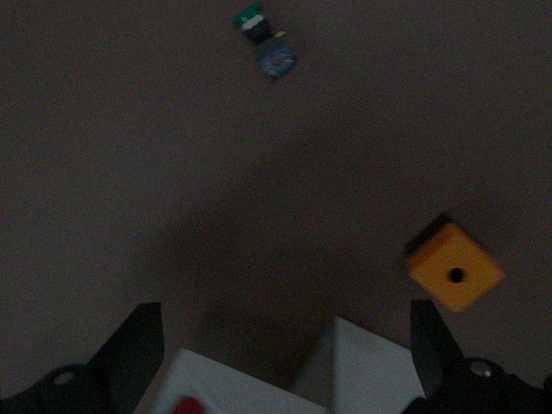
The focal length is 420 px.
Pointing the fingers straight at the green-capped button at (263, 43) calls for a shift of 41 mm left and 143 mm up.
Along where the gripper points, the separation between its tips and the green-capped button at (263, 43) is 303 mm.
